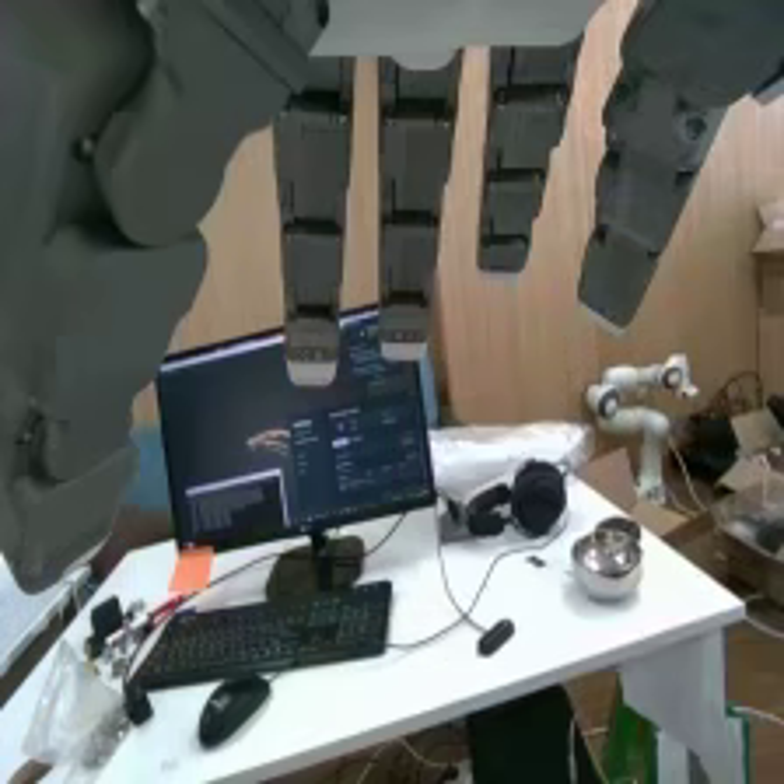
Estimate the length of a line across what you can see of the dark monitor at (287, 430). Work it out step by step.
True span ~ 53.0 cm
Edges: (165, 452), (420, 408)
Span in the image = sqrt((420 - 165)**2 + (452 - 408)**2) = 259 px
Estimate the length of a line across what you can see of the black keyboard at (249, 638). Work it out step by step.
True span ~ 42.9 cm
Edges: (148, 655), (386, 617)
Span in the image = sqrt((386 - 148)**2 + (655 - 617)**2) = 241 px
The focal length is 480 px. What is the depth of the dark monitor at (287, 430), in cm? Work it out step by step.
Distance from the camera = focal length * true span / span in the image = 480 * 53.0 / 259 = 98.2 cm
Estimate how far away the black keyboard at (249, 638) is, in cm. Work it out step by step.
Distance from the camera = focal length * true span / span in the image = 480 * 42.9 / 241 = 85.4 cm
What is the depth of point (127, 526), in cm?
210.7
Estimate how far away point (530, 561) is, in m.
0.896
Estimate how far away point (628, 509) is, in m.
2.096
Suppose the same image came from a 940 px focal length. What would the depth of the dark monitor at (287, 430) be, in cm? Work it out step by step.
Distance from the camera = focal length * true span / span in the image = 940 * 53.0 / 259 = 192.4 cm
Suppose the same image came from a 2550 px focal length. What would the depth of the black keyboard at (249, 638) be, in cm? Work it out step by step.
Distance from the camera = focal length * true span / span in the image = 2550 * 42.9 / 241 = 453.9 cm
